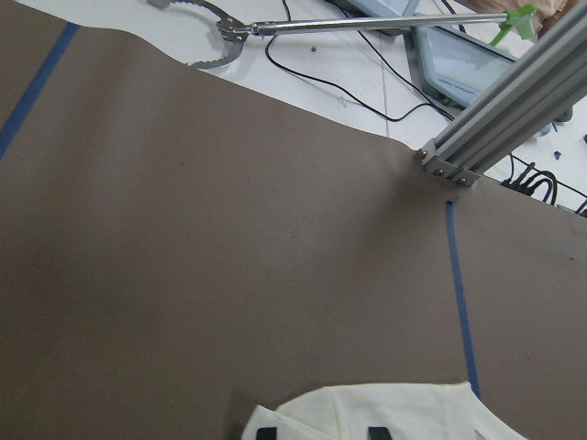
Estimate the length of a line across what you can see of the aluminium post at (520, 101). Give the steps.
True size ≈ 6.3 cm
Endpoints: (499, 78), (544, 126)
Apparent size = √((544 − 499)² + (126 − 78)²) = 66 px
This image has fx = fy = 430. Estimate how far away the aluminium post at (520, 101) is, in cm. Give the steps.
Distance = focal length × true size ÷ apparent size = 430 × 6.3 ÷ 66 = 41.0 cm
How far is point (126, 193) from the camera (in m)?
0.314
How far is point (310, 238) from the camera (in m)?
0.369
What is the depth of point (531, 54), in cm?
36.8
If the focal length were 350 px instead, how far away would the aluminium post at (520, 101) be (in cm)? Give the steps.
Distance = focal length × true size ÷ apparent size = 350 × 6.3 ÷ 66 = 33.4 cm
